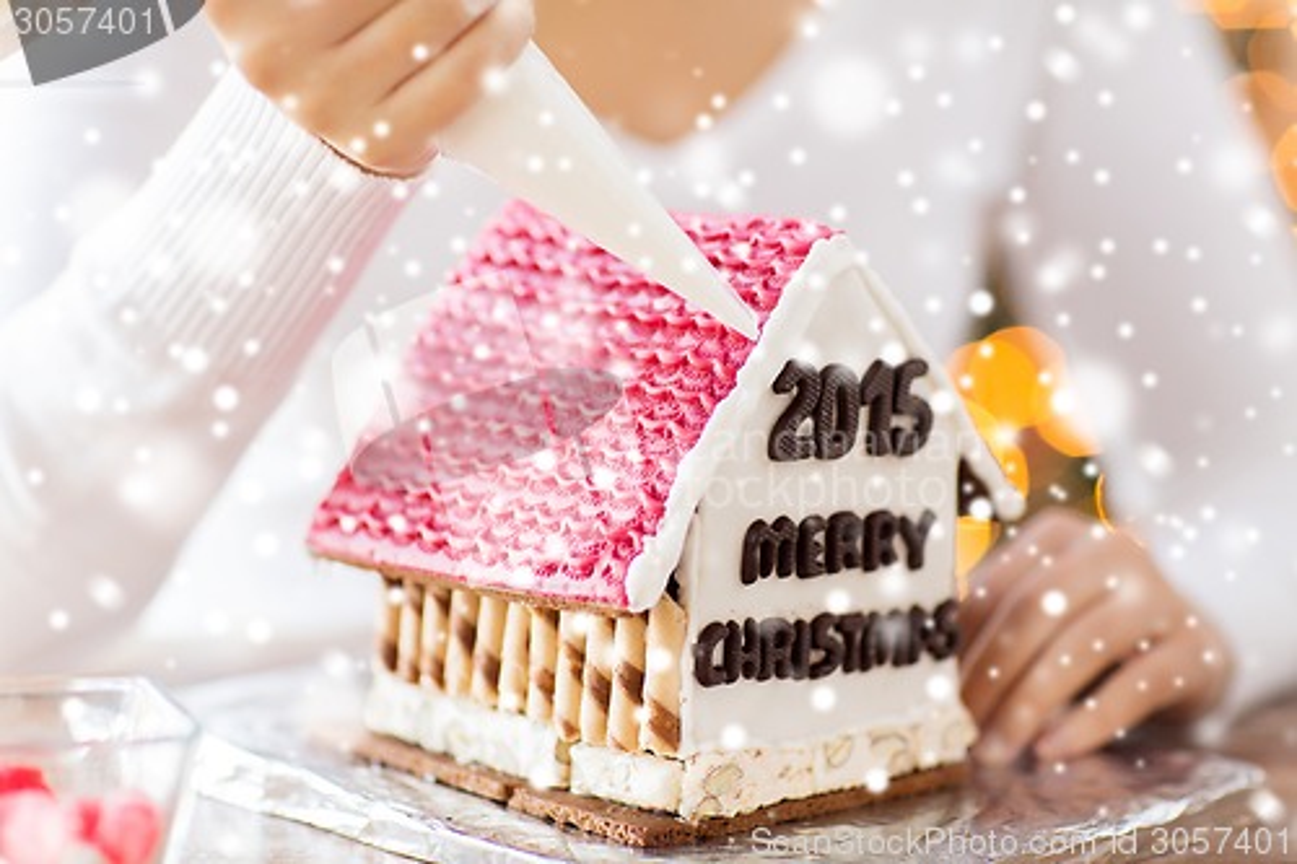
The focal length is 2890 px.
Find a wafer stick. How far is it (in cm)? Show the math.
Position in the image: (662, 678)
Opposite edges: (660, 753), (667, 598)
Size in the image = sqrt((667 - 660)^2 + (753 - 598)^2) = 155 px
Actual size: about 5.0 cm
Distance from the camera = focal length * actual size / size in the image = 2890 * 5.0 / 155 = 93.2 cm
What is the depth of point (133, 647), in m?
1.244
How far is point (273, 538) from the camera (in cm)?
128.1
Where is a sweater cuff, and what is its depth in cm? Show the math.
Position in the image: (239, 242)
Opposite edges: (130, 343), (335, 154)
Size in the image = sqrt((335 - 130)^2 + (343 - 154)^2) = 279 px
Actual size: about 10.4 cm
Distance from the camera = focal length * actual size / size in the image = 2890 * 10.4 / 279 = 107.7 cm
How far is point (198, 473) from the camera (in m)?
1.139
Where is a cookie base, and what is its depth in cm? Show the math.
Position in the image: (634, 818)
Opposite edges: (354, 751), (961, 782)
Size in the image = sqrt((961 - 354)^2 + (782 - 751)^2) = 608 px
Actual size: about 19.8 cm
Distance from the camera = focal length * actual size / size in the image = 2890 * 19.8 / 608 = 94.1 cm
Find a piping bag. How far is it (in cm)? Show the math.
Position in the image: (582, 180)
Opposite edges: (483, 97), (756, 333)
Size in the image = sqrt((756 - 483)^2 + (333 - 97)^2) = 361 px
Actual size: about 11.0 cm
Distance from the camera = focal length * actual size / size in the image = 2890 * 11.0 / 361 = 88.1 cm
